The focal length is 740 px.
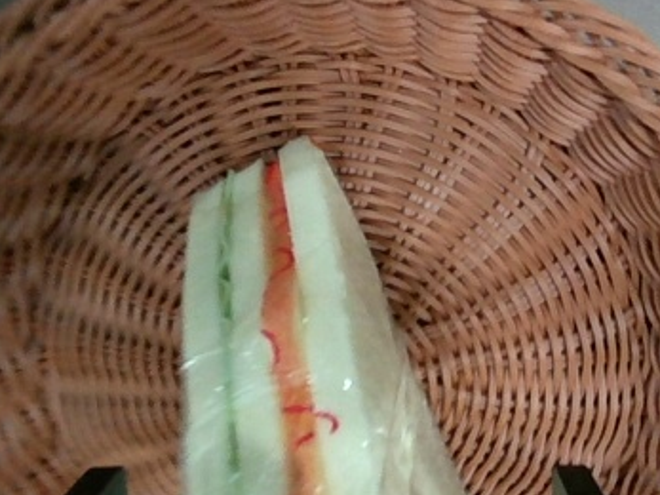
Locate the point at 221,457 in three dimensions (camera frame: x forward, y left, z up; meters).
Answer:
(0.192, 0.026, -0.051)

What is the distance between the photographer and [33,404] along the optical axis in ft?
0.896

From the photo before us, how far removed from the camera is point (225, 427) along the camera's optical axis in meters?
0.194

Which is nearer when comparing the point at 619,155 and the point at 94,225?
the point at 619,155

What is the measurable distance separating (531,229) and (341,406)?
0.097 meters

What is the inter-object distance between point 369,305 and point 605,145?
87mm

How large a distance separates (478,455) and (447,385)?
2.8cm

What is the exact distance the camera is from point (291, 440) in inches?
7.42

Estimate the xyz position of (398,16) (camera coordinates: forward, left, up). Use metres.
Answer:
(0.213, -0.020, 0.068)

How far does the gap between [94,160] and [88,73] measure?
0.126ft

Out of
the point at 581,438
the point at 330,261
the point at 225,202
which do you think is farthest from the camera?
the point at 581,438

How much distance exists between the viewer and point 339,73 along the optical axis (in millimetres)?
238

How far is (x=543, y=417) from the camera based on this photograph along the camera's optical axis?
25.7 centimetres

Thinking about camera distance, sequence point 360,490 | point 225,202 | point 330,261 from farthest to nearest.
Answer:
point 225,202 → point 330,261 → point 360,490

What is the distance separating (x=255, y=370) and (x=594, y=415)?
12.7 cm

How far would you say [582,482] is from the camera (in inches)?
5.37

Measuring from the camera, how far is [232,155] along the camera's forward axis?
253mm

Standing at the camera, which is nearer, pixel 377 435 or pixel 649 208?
pixel 377 435

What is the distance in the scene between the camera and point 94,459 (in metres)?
0.279

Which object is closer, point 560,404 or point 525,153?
point 525,153

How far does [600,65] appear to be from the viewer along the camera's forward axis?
0.631 ft

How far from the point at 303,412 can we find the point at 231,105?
0.351 feet

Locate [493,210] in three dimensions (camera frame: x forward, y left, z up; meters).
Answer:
(0.245, -0.056, 0.013)
